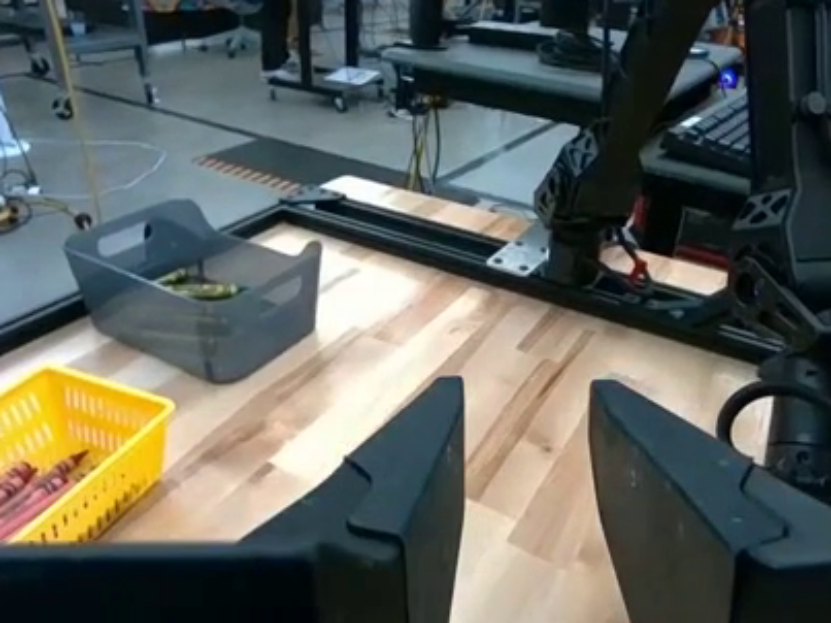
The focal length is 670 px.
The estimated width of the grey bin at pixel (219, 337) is 213 millimetres.
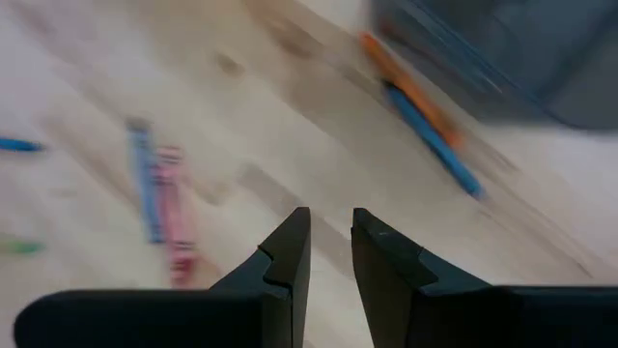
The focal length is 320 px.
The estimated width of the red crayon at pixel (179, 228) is 20 millimetres.
